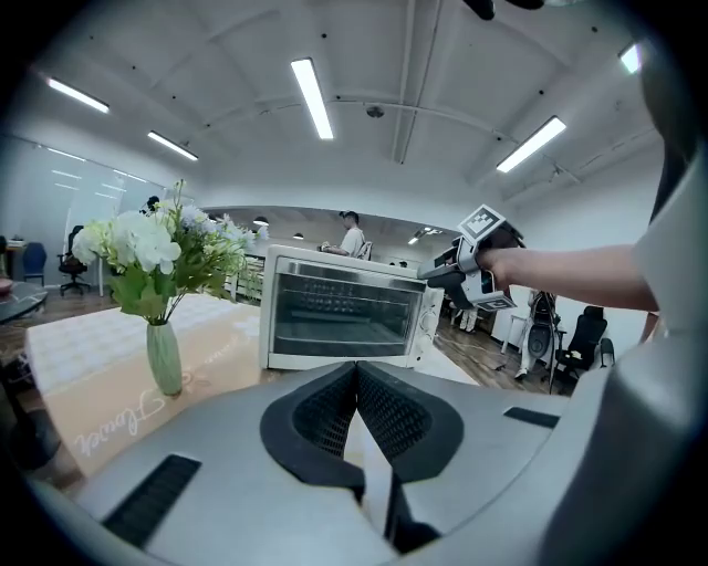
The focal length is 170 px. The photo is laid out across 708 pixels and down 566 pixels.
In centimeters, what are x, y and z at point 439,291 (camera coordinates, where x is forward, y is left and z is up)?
(39.9, -21.6, -2.3)

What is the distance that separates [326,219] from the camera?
4.36 metres

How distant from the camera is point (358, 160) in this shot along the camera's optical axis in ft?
10.35

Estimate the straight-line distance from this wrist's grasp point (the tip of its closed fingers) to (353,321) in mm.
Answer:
266

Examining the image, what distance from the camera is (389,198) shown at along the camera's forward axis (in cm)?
325.2

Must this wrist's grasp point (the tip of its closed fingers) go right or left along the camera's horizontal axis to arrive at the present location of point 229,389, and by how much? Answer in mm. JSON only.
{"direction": "left", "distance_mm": 250}

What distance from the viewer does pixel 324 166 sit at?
3.20 meters

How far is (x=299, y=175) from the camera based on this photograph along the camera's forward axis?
10.645ft

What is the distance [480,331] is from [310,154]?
633.7 centimetres

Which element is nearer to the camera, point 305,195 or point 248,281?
point 248,281

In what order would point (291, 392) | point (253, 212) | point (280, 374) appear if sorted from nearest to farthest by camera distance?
point (291, 392), point (280, 374), point (253, 212)

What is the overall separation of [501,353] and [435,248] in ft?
10.87

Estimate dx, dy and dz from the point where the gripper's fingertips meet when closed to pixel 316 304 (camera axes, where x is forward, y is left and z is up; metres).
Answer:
(0.232, 0.086, 0.007)

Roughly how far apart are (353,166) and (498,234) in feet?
12.61

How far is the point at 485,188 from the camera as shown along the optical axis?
3.07m

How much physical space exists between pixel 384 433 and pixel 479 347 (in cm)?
394.1

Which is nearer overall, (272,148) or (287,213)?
(272,148)

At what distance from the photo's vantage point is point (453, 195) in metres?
3.15

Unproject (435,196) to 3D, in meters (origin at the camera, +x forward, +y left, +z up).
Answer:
(3.185, -1.743, 1.858)

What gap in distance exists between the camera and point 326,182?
10.683ft

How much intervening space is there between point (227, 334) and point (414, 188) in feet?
12.73

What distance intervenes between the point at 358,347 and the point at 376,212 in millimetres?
3360

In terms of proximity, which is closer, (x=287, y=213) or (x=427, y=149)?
(x=427, y=149)

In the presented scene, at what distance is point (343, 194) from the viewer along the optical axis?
10.769ft

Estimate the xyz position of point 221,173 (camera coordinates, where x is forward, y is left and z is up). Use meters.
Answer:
(3.259, 3.491, 2.882)

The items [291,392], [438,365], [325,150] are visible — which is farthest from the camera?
[325,150]

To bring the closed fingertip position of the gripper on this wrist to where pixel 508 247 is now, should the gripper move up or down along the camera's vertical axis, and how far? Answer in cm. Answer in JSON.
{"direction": "up", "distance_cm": 10.9}
